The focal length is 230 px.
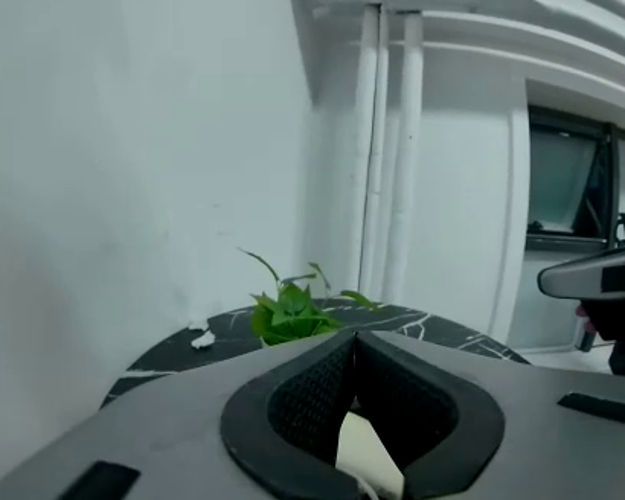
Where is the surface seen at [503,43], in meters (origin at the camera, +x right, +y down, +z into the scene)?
(0.987, -1.086, 0.670)

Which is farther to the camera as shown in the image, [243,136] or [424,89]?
[424,89]

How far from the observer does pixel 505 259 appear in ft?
2.951

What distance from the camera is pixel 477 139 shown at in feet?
2.770

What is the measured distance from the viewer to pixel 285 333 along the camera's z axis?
344 mm

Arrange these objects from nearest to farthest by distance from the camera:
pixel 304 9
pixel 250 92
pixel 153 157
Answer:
1. pixel 153 157
2. pixel 250 92
3. pixel 304 9

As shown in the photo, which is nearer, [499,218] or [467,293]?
[499,218]

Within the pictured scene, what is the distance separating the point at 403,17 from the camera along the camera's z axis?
690 millimetres

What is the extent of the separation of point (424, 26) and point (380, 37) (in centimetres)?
32.8

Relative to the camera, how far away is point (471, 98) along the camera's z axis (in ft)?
2.662

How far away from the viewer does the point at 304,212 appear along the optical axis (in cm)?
115.8

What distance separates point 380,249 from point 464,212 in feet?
1.501

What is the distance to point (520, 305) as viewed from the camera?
1166mm

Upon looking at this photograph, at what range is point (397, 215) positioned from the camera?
847 millimetres

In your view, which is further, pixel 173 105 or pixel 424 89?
pixel 424 89

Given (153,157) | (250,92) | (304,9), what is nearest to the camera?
(153,157)

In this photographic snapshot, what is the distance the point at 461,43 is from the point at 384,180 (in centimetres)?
91.5

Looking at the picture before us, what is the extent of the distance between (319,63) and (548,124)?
4.860 feet

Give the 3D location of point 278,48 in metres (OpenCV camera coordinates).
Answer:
(-0.156, -0.745, 0.678)

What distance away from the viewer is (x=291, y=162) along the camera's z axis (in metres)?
0.967

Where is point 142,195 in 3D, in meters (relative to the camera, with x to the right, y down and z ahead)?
(-0.328, -0.093, 0.394)

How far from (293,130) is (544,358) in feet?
7.523

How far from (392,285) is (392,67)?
96.8cm
